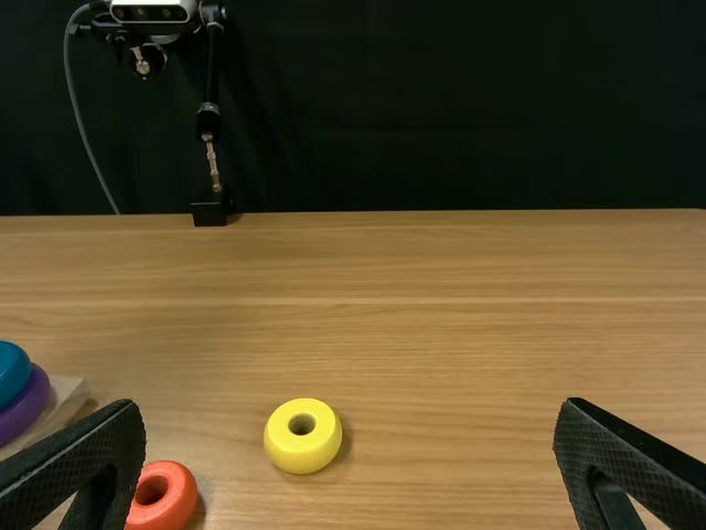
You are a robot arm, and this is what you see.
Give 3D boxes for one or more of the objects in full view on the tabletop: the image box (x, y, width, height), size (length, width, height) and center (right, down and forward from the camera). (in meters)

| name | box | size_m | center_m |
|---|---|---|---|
| yellow ring | [264, 398, 79, 76] | [0.045, 0.044, 0.022] | [-0.031, 0.111, 0.267] |

